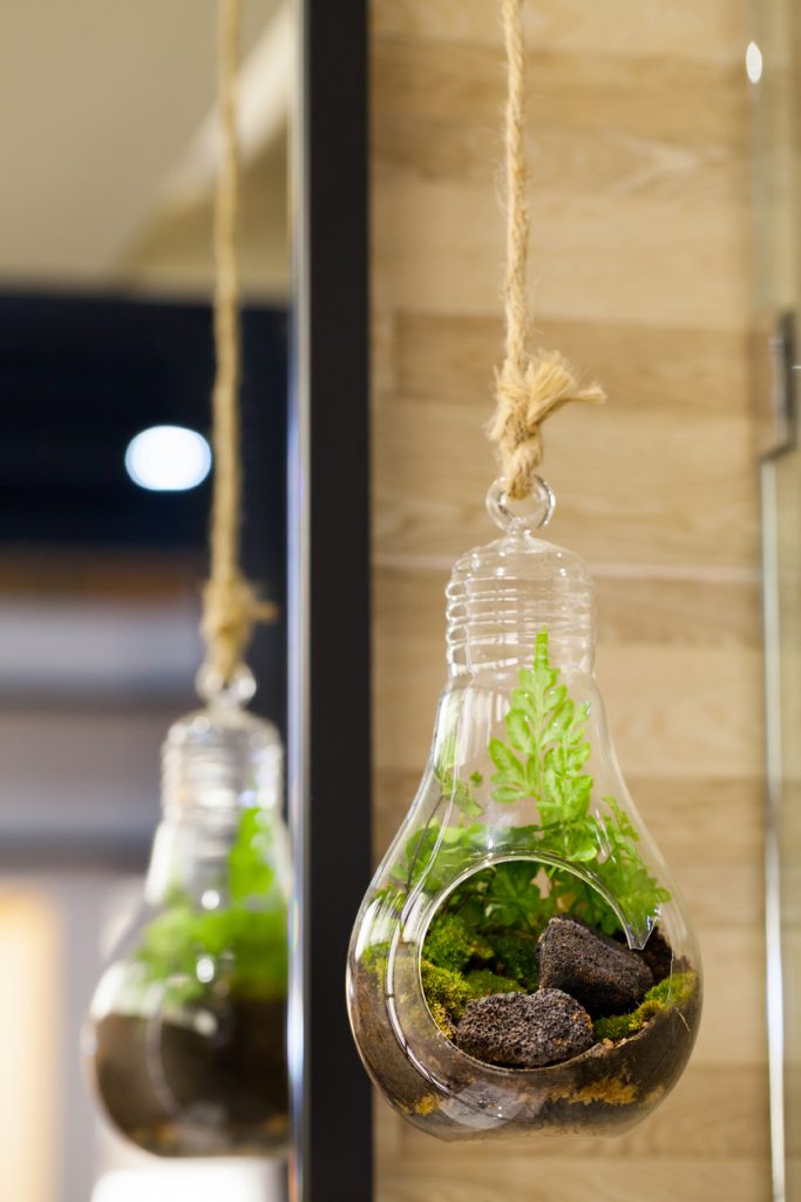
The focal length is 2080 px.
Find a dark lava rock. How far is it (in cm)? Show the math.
Pixel: (524, 1030)
Opposite edges: (455, 1031), (591, 1027)
Apparent size = √((591 - 455)² + (1031 - 1027)²) = 136 px
Actual size ≈ 3.6 cm
Depth = focal length × actual size / apparent size = 2080 × 3.6 / 136 = 55.1 cm
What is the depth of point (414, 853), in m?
0.575
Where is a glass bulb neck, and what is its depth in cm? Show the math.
Pixel: (518, 607)
Opposite edges: (448, 622), (594, 592)
Apparent size = √((594 - 448)² + (622 - 592)²) = 149 px
Actual size ≈ 4.3 cm
Depth = focal length × actual size / apparent size = 2080 × 4.3 / 149 = 60.0 cm
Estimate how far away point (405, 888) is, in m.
0.568
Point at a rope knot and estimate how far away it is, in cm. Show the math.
Pixel: (531, 411)
Opposite edges: (507, 494), (556, 351)
Apparent size = √((556 - 507)² + (494 - 351)²) = 151 px
Actual size ≈ 4.4 cm
Depth = focal length × actual size / apparent size = 2080 × 4.4 / 151 = 60.6 cm
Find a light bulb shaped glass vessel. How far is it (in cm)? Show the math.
Pixel: (524, 882)
Opposite edges: (524, 1132), (540, 483)
Apparent size = √((540 - 524)² + (1132 - 483)²) = 649 px
Actual size ≈ 17.6 cm
Depth = focal length × actual size / apparent size = 2080 × 17.6 / 649 = 56.4 cm
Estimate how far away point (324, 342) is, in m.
0.781
